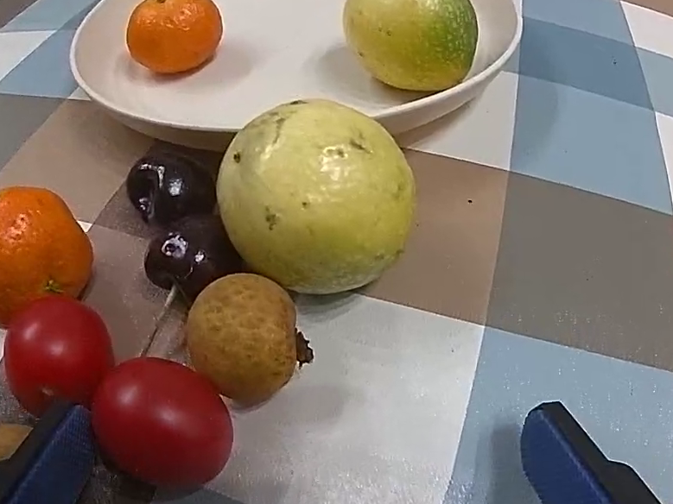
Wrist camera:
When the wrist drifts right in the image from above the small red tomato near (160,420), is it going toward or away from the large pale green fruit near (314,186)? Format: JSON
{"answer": "toward"}

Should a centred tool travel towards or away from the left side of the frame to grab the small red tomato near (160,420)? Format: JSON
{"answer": "towards"}

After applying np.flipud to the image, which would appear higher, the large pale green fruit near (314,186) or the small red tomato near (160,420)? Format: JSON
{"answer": "the small red tomato"}

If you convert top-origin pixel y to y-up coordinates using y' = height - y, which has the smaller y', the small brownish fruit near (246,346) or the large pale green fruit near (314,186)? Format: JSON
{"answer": "the small brownish fruit"}

